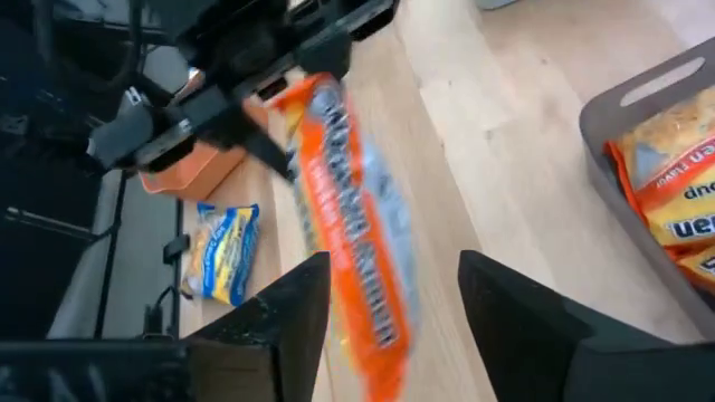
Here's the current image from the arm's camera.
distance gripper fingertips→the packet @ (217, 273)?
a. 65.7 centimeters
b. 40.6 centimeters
b. 40.6 centimeters
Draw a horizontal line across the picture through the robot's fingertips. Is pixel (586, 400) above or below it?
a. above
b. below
b. below
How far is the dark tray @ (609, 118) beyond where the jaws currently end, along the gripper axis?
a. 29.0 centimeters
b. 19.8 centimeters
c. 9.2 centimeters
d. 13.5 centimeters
b. 19.8 centimeters
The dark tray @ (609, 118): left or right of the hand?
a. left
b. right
b. right
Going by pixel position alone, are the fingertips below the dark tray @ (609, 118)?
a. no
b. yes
b. yes
